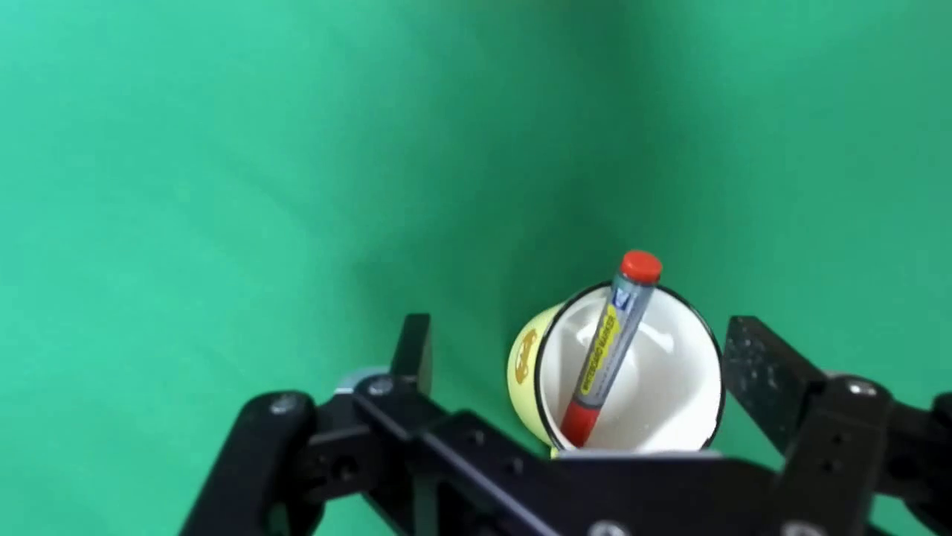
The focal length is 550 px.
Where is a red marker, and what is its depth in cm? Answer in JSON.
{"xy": [608, 346], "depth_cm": 25.7}
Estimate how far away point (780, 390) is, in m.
0.131
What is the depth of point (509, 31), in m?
0.366
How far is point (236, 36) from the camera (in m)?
0.334
